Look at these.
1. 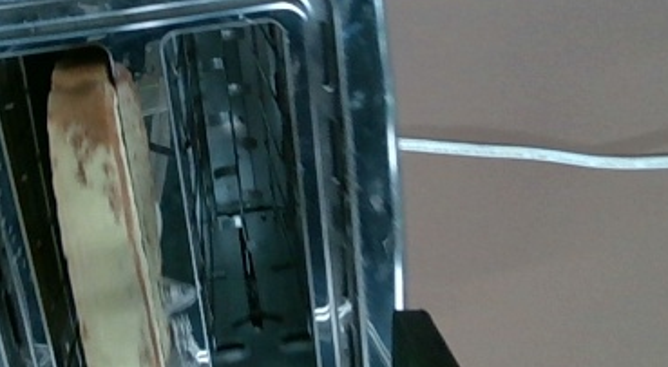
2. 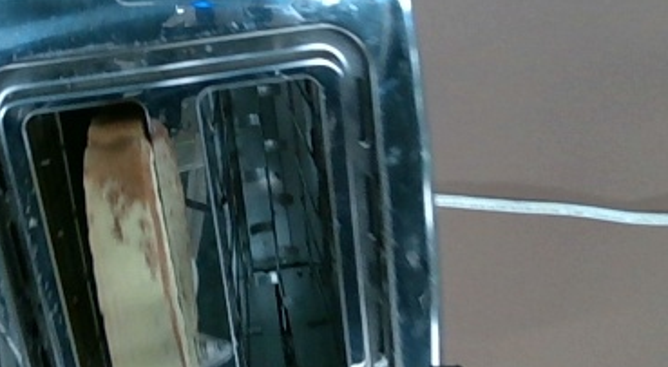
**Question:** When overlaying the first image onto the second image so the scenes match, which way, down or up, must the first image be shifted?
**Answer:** Down

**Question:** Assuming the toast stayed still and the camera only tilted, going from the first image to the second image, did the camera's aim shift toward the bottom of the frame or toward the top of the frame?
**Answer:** Toward the top of the frame

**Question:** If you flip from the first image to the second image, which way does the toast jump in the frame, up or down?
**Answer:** Down

